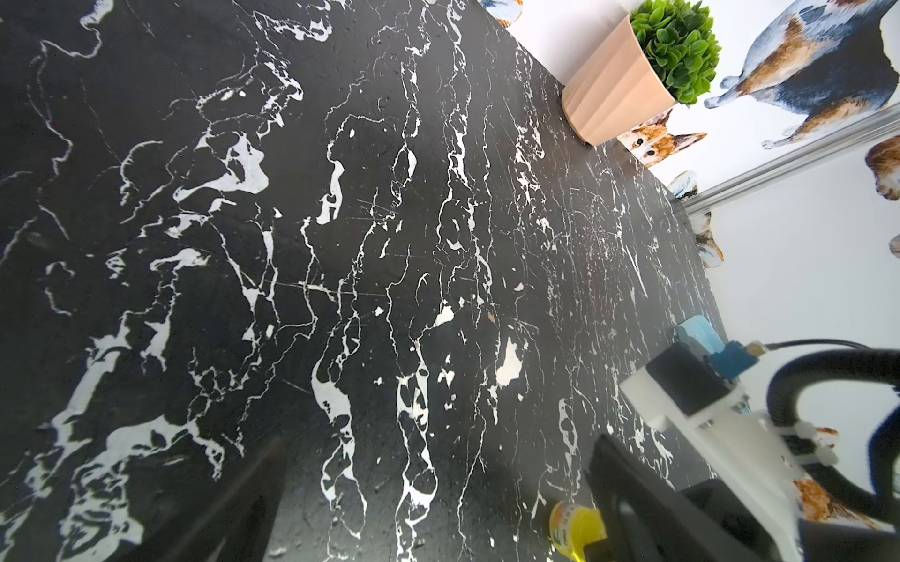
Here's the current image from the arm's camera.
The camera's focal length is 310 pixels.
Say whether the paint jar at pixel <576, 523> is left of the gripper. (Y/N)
N.
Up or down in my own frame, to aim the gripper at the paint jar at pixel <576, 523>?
Down.
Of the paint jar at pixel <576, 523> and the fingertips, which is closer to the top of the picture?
The fingertips.
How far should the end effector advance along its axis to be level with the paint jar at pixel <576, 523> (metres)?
Around 0.062 metres.
